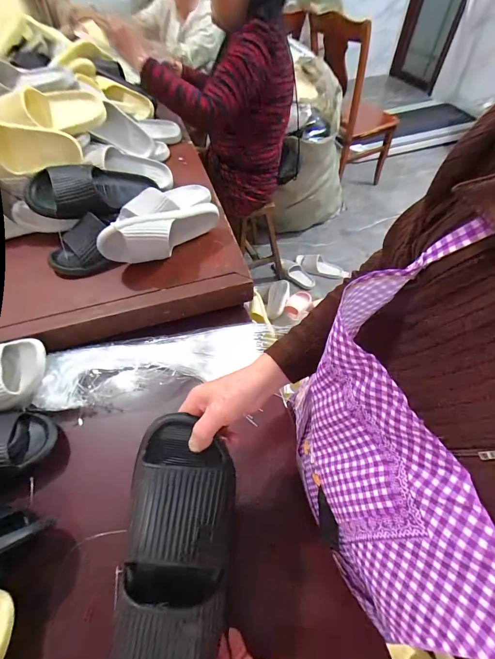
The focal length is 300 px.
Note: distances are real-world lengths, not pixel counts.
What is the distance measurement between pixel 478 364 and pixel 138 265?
614 mm

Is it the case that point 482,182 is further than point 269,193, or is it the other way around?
point 269,193

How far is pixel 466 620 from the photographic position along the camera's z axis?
0.16 m

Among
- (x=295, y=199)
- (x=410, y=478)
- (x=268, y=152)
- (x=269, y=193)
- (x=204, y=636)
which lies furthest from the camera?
(x=295, y=199)

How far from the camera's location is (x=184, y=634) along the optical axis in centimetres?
33.5

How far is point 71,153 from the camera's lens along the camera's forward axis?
0.67m

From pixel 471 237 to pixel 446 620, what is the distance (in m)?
0.21

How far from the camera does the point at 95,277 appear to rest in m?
0.62

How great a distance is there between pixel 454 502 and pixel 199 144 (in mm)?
1328

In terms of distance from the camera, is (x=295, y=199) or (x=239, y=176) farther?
(x=295, y=199)

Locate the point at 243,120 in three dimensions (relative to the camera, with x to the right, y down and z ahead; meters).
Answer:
(-0.014, -0.701, 1.017)

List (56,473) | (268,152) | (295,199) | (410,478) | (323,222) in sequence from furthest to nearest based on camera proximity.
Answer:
(323,222) → (295,199) → (268,152) → (56,473) → (410,478)

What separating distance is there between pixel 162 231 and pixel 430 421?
0.53 meters

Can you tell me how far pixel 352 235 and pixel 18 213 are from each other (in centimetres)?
177.8

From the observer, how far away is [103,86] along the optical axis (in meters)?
0.97

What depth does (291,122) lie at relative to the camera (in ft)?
4.28

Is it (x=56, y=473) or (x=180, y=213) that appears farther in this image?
(x=180, y=213)

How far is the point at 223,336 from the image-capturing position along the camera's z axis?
1.970 feet

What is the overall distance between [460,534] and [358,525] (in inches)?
2.79

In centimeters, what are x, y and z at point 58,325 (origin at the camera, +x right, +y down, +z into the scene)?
(-34.9, -0.7, 56.2)

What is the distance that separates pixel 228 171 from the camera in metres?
1.16

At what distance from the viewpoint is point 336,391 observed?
232 millimetres

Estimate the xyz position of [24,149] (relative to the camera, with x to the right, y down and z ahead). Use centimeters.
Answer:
(-43.7, -35.4, 59.6)
